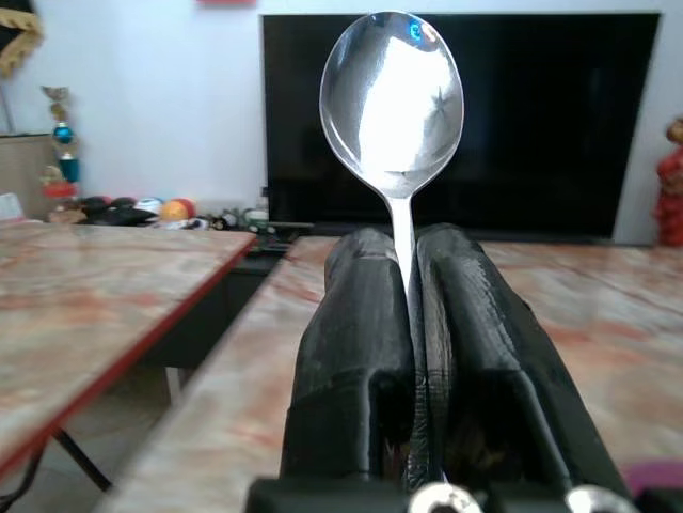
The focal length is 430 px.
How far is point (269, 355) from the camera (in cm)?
47.2
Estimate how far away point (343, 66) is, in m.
0.12
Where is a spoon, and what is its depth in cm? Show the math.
Location: (392, 100)
Edge pixels: (354, 174), (463, 118)
Size in pixels = sqrt((463 - 354)^2 + (174 - 118)^2) = 123 px
Real size: about 3.4 cm
Distance from the camera = focal length * real size / size in pixels = 430 * 3.4 / 123 = 11.9 cm
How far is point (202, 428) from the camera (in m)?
0.36
